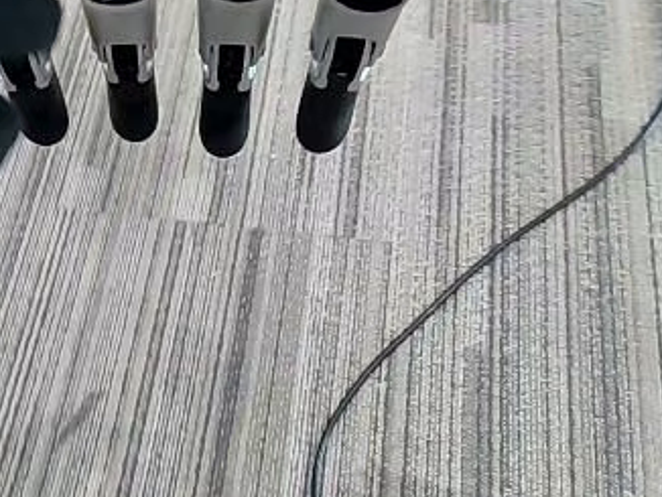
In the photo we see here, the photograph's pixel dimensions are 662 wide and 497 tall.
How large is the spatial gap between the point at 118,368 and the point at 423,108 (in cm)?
35.7

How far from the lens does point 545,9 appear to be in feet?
2.24

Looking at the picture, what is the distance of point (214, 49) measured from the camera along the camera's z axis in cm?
15.9

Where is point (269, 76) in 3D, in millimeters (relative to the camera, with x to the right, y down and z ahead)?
(-61, -165, 633)

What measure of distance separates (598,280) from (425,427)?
0.18 metres

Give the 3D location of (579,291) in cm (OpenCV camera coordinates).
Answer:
(18.5, 3.5, 55.9)

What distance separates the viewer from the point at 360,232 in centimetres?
56.4

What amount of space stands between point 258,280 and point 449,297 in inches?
5.90

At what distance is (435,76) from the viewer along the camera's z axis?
0.64m

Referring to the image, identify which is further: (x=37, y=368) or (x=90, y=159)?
(x=90, y=159)

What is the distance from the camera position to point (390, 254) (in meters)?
0.56

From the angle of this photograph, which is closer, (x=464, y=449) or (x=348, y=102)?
(x=348, y=102)

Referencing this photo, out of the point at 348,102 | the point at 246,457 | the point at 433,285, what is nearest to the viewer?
the point at 348,102

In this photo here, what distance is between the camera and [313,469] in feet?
1.55

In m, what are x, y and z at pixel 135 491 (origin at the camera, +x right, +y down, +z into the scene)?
(-0.142, 0.180, 0.448)

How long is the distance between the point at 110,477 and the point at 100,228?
216 mm

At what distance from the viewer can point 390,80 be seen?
0.64 metres

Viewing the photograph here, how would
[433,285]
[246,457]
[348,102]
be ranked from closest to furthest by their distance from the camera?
[348,102]
[246,457]
[433,285]

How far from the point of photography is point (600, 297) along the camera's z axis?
559 millimetres

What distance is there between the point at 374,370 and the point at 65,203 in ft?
0.99

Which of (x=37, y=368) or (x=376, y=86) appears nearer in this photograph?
(x=37, y=368)

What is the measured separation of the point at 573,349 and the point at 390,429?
0.15 metres

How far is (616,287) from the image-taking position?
0.56 meters
